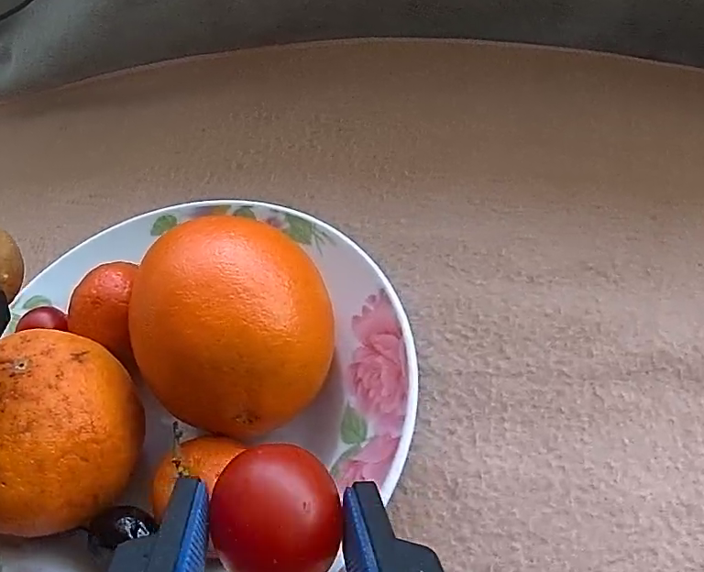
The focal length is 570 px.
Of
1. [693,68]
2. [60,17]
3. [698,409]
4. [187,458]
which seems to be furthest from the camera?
[60,17]

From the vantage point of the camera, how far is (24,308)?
0.704 ft

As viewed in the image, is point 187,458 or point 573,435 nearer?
point 187,458

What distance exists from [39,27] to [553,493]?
16.05 inches

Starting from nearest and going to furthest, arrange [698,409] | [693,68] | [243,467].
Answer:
[243,467], [698,409], [693,68]

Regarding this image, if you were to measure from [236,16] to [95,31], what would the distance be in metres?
0.095

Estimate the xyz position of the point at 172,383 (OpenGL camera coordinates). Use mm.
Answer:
(-52, -28, -156)

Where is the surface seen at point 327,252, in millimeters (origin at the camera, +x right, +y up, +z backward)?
(-9, 12, -204)

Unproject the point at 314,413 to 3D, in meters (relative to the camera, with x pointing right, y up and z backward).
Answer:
(-0.012, -0.041, -0.179)

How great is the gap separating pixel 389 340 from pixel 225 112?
0.205m

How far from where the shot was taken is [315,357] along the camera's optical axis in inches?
6.37

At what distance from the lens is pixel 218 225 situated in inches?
6.79

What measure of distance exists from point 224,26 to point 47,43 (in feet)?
0.436

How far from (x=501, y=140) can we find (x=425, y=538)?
0.625 ft

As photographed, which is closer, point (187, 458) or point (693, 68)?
point (187, 458)

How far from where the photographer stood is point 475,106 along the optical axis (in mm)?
285

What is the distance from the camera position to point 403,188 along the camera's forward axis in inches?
10.22

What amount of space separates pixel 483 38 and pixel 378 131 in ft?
0.319

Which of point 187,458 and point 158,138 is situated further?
point 158,138

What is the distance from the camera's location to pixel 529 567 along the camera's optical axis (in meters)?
0.149

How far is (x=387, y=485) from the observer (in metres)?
0.143

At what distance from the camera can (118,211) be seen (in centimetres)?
28.4

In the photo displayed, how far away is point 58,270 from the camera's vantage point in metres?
0.224
